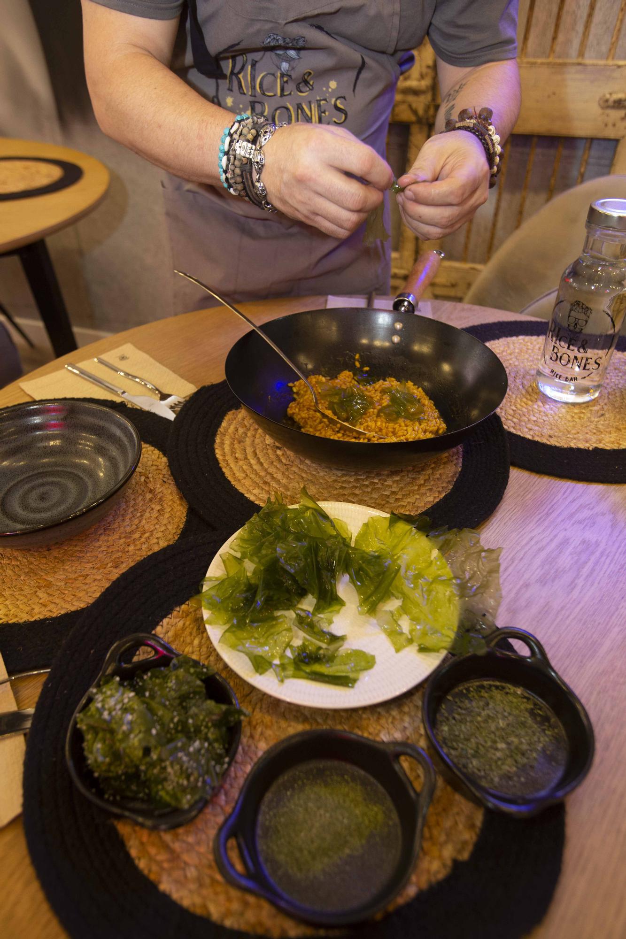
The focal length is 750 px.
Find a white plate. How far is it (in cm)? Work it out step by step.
Position in the image: (358, 637)
Edge pixels: (208, 575), (418, 682)
Size in pixels = sqrt((418 - 208)**2 + (682 - 575)**2) = 236 px
True size ~ 17.4 cm
Distance = focal length * true size / size in pixels = 750 * 17.4 / 236 = 55.3 cm
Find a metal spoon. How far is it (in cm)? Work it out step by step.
Position in the image: (285, 357)
Edge pixels: (174, 271), (382, 438)
Size in pixels = sqrt((382 - 174)**2 + (438 - 271)**2) = 267 px
True size ~ 27.8 cm
Distance = focal length * true size / size in pixels = 750 * 27.8 / 267 = 78.1 cm
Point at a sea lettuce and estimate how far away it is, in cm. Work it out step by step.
Position in the image: (378, 571)
Edge pixels: (203, 593), (496, 585)
Size in pixels = sqrt((496 - 203)**2 + (593 - 585)**2) = 293 px
True size ~ 23.6 cm
Distance = focal length * true size / size in pixels = 750 * 23.6 / 293 = 60.4 cm
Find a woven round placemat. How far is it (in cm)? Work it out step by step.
Position in the image: (269, 468)
Edge pixels: (167, 454), (506, 485)
Size in pixels = sqrt((506 - 167)**2 + (485 - 454)**2) = 340 px
True size ~ 35.3 cm
Distance = focal length * true size / size in pixels = 750 * 35.3 / 340 = 77.9 cm
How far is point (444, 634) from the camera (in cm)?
56.1
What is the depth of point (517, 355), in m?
0.998
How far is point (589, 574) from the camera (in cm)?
67.5
